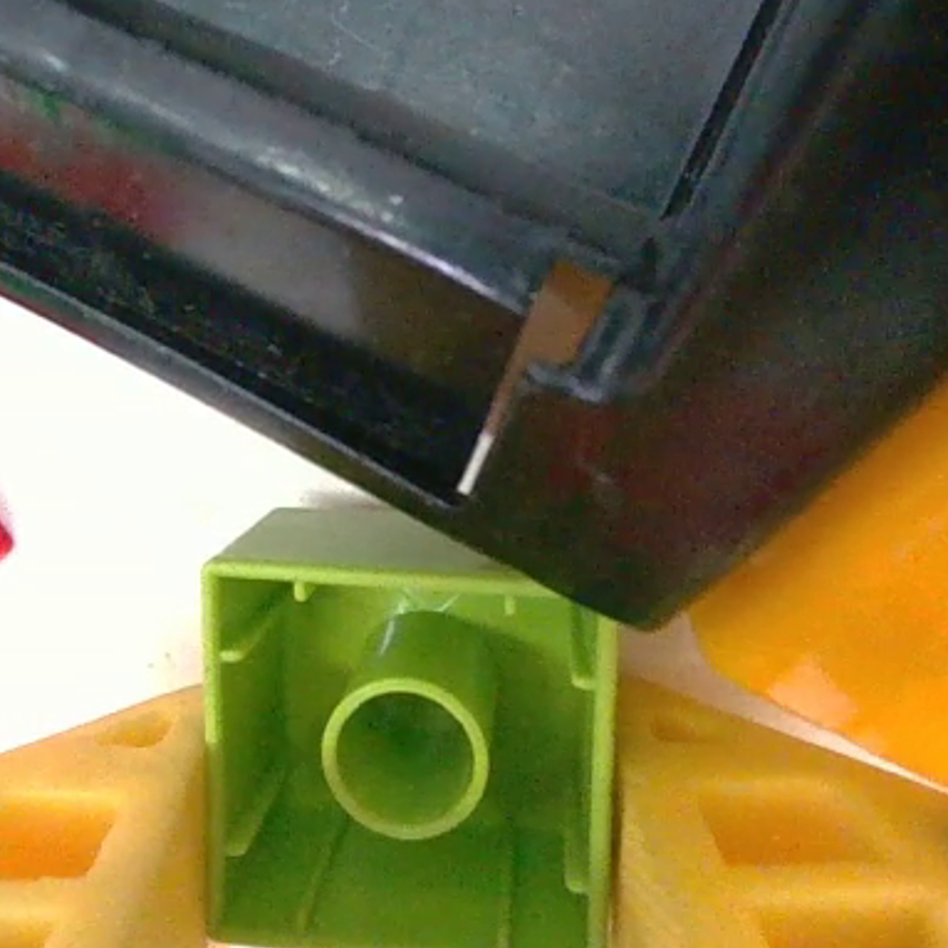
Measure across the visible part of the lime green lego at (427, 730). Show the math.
Physical span ≈ 3.1 cm
Endpoints: (206, 730), (612, 730)
Span in pixels = 612 − 206 = 406 px
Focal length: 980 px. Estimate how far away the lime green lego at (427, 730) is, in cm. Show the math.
Distance from the camera = focal length × physical span / span in pixels = 980 × 3.1 / 406 = 7.5 cm
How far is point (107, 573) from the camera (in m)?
0.104
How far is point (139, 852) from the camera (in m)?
0.062
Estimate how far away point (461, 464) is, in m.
0.055
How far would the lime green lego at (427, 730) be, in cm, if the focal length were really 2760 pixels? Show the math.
Distance from the camera = focal length × physical span / span in pixels = 2760 × 3.1 / 406 = 21.1 cm
